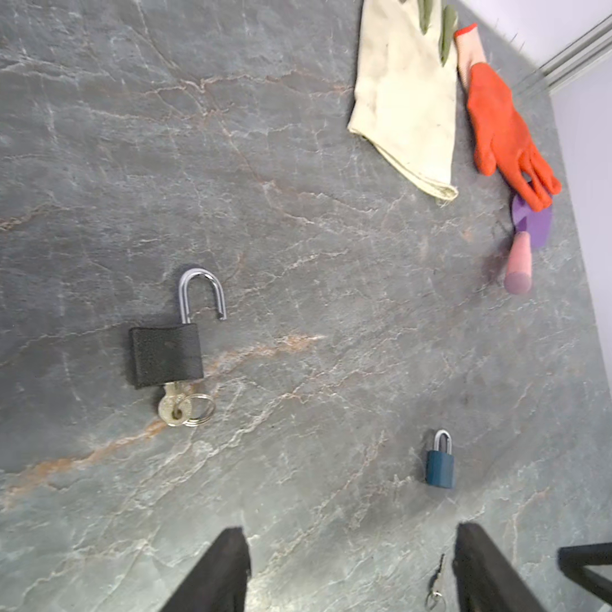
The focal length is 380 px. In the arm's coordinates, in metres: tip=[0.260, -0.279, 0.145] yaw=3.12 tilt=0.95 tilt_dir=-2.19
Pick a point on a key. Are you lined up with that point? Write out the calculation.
Key: pixel (174, 405)
Going straight down, the gripper lands at: (181, 499)
Offset right in the image ~ -0.010 m
Offset up in the image ~ 0.044 m
Image right, in the arm's axes = (cos(yaw), sin(yaw)) = (cos(3.12), sin(3.12)) = (-1.000, 0.022)
Image up, in the arm's axes = (-sin(yaw), cos(yaw)) = (-0.022, -1.000)
Move = offset right * image right + offset up * image up = -0.010 * (-1.000, 0.022) + 0.044 * (-0.022, -1.000) = (0.009, -0.044) m
Goal = tip + move = (0.260, -0.279) + (0.009, -0.044) = (0.269, -0.323) m
Length of the move = sqrt(0.009**2 + (-0.044)**2) = 0.045 m
Lined up (within 0.02 m)? 0.045 >= 0.02, so no
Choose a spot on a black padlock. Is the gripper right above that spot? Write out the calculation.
Black padlock: pixel (166, 354)
Going straight down, the gripper lands at: (181, 499)
Offset right in the image ~ -0.018 m
Offset up in the image ~ 0.067 m
Image right, in the arm's axes = (cos(yaw), sin(yaw)) = (cos(3.12), sin(3.12)) = (-1.000, 0.022)
Image up, in the arm's axes = (-sin(yaw), cos(yaw)) = (-0.022, -1.000)
Move = offset right * image right + offset up * image up = -0.018 * (-1.000, 0.022) + 0.067 * (-0.022, -1.000) = (0.017, -0.067) m
Goal = tip + move = (0.260, -0.279) + (0.017, -0.067) = (0.277, -0.346) m
Length of the move = sqrt(0.017**2 + (-0.067)**2) = 0.069 m
Lined up (within 0.02 m)? 0.069 >= 0.02, so no
